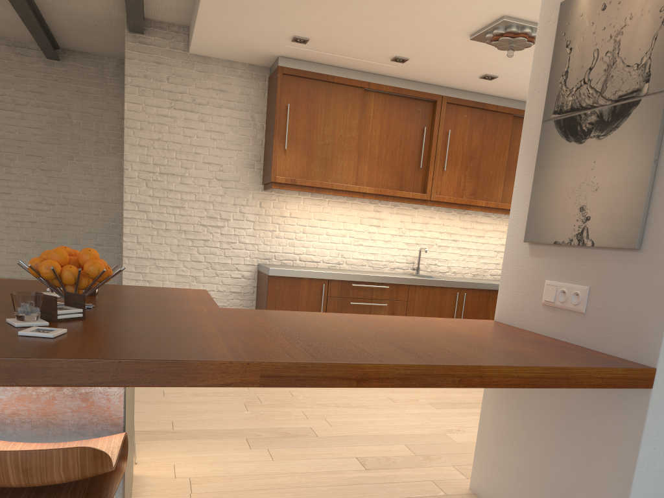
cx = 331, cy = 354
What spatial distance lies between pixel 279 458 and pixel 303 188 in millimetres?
3116

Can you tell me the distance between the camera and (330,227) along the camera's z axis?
19.9 ft

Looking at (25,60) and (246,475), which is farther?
(25,60)

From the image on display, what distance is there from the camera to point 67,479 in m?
1.26

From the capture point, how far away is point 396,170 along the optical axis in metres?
5.73

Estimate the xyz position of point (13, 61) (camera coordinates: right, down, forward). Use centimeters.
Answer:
(-349, -320, 619)

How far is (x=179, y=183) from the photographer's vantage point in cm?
551

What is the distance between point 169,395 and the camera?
13.8ft

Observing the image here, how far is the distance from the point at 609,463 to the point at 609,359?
0.41 meters

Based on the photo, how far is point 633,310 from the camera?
2036 mm

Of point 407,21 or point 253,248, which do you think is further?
point 253,248

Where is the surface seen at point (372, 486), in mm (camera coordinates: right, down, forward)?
(213, 692, 2970)

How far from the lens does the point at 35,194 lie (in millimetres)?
6527

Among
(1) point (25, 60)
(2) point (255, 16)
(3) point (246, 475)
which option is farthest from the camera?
(1) point (25, 60)

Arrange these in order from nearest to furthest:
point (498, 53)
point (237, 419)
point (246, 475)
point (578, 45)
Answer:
point (578, 45) → point (246, 475) → point (237, 419) → point (498, 53)

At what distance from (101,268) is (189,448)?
149cm

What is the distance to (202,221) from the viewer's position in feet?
18.6

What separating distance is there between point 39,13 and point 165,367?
540 cm

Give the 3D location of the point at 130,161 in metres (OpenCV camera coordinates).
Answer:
(-1.91, -1.83, 5.34)

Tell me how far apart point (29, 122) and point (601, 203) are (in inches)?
253

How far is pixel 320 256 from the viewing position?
20.0 feet

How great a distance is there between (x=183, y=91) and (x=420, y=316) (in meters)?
3.18

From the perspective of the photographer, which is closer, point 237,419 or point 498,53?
point 237,419
